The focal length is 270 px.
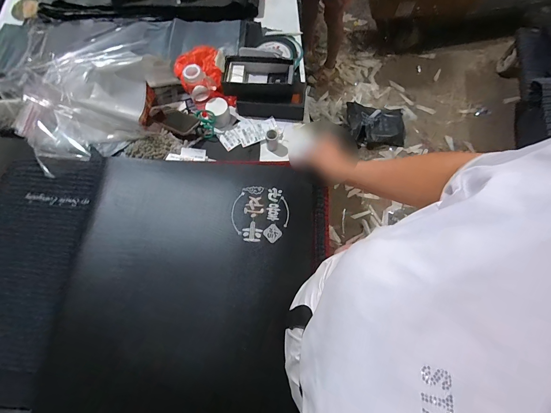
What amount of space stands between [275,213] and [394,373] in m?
0.51

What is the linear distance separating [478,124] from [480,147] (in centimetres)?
18.4

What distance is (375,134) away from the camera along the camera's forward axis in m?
1.61

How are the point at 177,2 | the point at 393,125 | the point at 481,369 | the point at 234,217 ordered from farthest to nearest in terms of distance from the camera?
the point at 393,125 → the point at 177,2 → the point at 234,217 → the point at 481,369

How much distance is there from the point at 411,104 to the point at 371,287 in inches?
73.90

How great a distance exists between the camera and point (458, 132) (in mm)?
1694

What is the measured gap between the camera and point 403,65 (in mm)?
1866

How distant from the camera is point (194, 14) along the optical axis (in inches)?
40.38

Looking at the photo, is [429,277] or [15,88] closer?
[429,277]

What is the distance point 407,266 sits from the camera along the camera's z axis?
0.23m

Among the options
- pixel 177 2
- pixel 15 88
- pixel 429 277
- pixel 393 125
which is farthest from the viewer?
pixel 393 125

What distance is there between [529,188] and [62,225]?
881 millimetres

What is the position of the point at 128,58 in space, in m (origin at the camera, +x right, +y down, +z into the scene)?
(-0.478, -0.484, 0.883)

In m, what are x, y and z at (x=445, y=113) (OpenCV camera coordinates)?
(1.104, -0.604, 1.764)

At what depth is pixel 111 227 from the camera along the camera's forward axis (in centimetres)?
68.2

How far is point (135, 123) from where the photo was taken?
79.6cm

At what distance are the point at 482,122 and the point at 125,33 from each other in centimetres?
200.4

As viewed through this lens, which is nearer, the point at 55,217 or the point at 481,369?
the point at 481,369

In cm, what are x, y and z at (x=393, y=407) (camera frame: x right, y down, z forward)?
(8.5, 14.6, 19.7)

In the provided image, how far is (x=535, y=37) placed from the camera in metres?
1.69

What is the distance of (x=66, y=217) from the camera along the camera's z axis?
700 millimetres

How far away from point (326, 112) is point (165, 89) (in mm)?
1132

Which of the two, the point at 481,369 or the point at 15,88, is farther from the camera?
the point at 15,88
